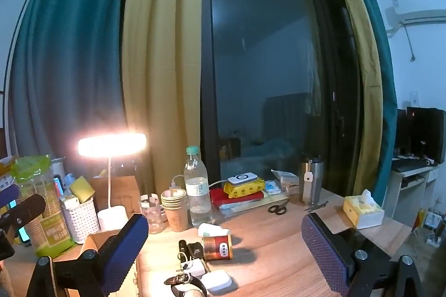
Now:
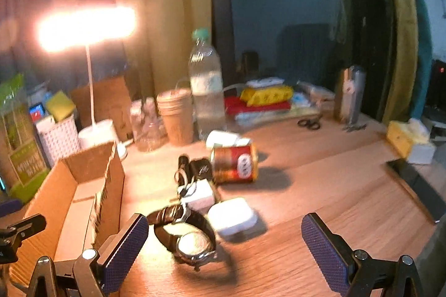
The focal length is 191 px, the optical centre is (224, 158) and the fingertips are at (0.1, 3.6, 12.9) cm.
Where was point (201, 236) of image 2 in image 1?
[197, 291]
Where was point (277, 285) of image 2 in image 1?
out of view
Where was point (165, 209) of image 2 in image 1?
[178, 276]
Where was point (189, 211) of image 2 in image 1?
[191, 277]
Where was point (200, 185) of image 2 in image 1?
[195, 262]
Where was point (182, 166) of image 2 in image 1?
[182, 248]
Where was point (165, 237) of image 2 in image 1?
[176, 292]
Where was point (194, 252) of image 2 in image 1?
out of view
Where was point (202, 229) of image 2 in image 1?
[199, 287]
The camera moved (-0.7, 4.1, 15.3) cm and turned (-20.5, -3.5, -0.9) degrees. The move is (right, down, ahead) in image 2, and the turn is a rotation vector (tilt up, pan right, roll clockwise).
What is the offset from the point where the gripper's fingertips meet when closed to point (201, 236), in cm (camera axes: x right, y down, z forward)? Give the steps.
In image 1: (197, 291)
Lens distortion: too large to triangulate
Depth by eye ~ 20.7 cm
Right of the camera ~ -2.7 cm
Down from the camera ~ 9.0 cm
Offset = (right, down, depth) - fingertips = (-2.7, 9.0, 20.7) - (0.1, 3.6, 12.9) = (-2.8, 5.4, 7.8) cm
Between the fingers? no
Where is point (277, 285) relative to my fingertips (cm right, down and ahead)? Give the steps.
In image 1: out of view, so can't triangulate
Depth by eye ~ 14.9 cm
Right of the camera ~ 5.2 cm
Down from the camera ~ 12.3 cm
Offset = (right, down, depth) - fingertips = (5.2, 12.3, 14.9) - (0.1, 3.6, 12.9) = (5.1, 8.7, 2.0) cm
Between the fingers? no
